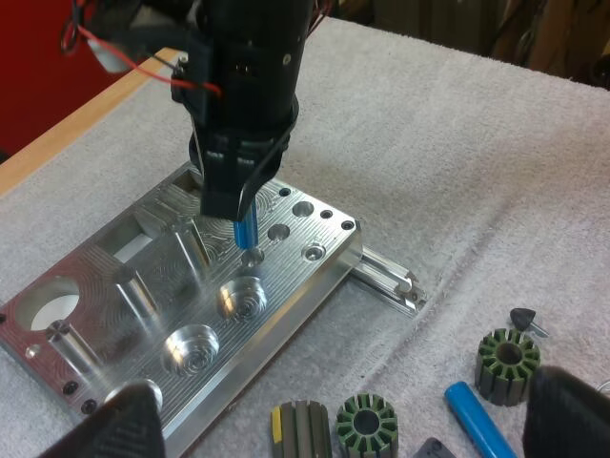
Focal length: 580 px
The spot at pixel (153, 213) is at a depth of 48.0 centimeters.
From the camera's viewpoint, the farther of the spot at pixel (501, 44) and the spot at pixel (256, 311) is the spot at pixel (501, 44).
Looking through the camera, the spot at pixel (273, 135) is about 32.3 centimeters away.
Judging by eye, the spot at pixel (492, 28) is 107.0 centimeters from the camera.
The vector from the spot at pixel (273, 135) to the spot at pixel (153, 213) has a length of 19.5 centimeters.
The camera sees the spot at pixel (510, 19) at a depth of 101.7 centimeters.
